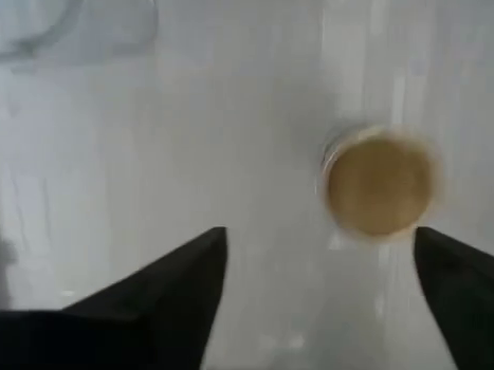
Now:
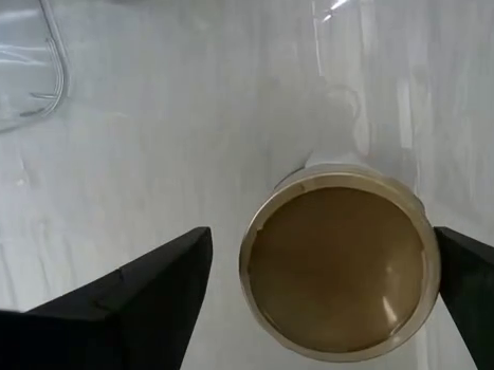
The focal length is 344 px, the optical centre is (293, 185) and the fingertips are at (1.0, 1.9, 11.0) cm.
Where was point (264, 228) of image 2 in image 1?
[338, 161]
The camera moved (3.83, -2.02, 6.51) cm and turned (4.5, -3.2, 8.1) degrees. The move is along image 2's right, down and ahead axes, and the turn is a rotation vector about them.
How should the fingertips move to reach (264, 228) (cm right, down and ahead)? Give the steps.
In image 1: (338, 161)
Lens distortion: small
Corrected for the turn = (338, 161) rotated by (-4.5, 3.2, -8.1) degrees = (356, 180)
Disparity in x = 356 − 264 = 92 px
Pixels from centre = 356 − 293 = 63 px
Depth = (focal length × move right − pixels from centre × move ahead) ÷ disparity = (344 × 3.83 − 63 × 6.51) ÷ 92 = (1317.52 − 410.13) ÷ 92 = 907.39 ÷ 92 = 9.9 cm
Right of the camera = (x − centre x) × depth ÷ focal length = (264 − 293) × 9.9 ÷ 344 = -0.8 cm
Down from the camera = (y − centre y) × depth ÷ focal length = (228 − 185) × 9.9 ÷ 344 = 1.2 cm
From the fingertips = (right, down, depth) − fingertips = (-0.8, 1.2, 9.9) − (1.0, 1.9, 11.0) = (-1.8, -0.7, -1.1) cm
Would closing now pinch that exact spot? yes
